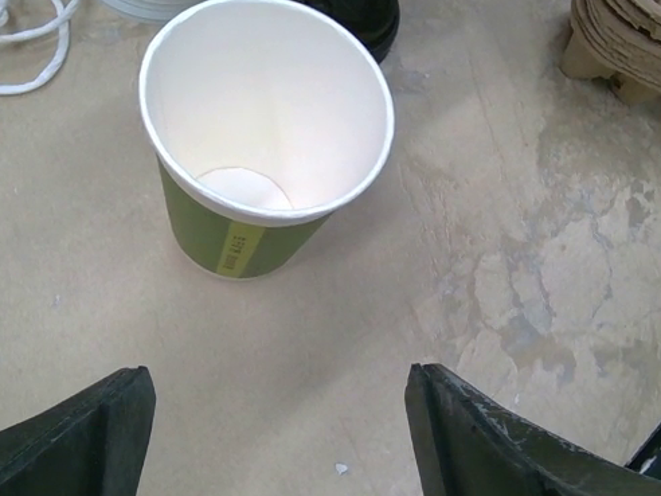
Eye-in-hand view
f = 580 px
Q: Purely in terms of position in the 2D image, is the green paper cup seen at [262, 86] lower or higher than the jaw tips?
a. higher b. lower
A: a
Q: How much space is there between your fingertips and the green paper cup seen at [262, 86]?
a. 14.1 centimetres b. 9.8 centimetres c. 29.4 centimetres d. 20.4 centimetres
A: a
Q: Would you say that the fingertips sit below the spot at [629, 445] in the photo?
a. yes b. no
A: b
